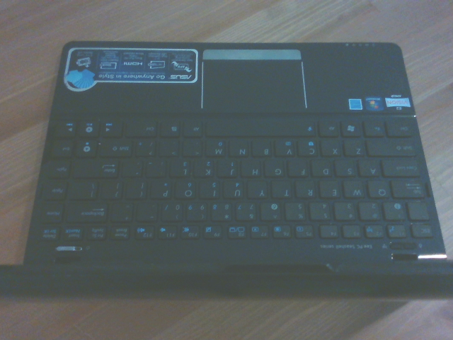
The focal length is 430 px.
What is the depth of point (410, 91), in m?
0.366
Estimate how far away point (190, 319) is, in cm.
30.7
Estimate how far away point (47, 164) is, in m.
0.332
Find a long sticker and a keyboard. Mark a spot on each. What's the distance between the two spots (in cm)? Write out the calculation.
Long sticker: pixel (131, 69), depth ~ 36.6 cm
Keyboard: pixel (233, 187), depth ~ 33.0 cm
Offset across the image ~ 13.2 cm
Depth offset = 36.6 - 33.0 = 3.6 cm
Straight-line distance = sqrt(offset across the image**2 + depth offset**2) = sqrt(13.2**2 + 3.6**2) = 13.7 cm
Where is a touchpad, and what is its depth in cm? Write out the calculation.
Pixel: (253, 79)
Opposite edges: (202, 81), (304, 81)
Size in the image = 304 - 202 = 102 px
Physical size ~ 8.7 cm
Depth = focal length * physical size / size in the image = 430 * 8.7 / 102 = 36.7 cm
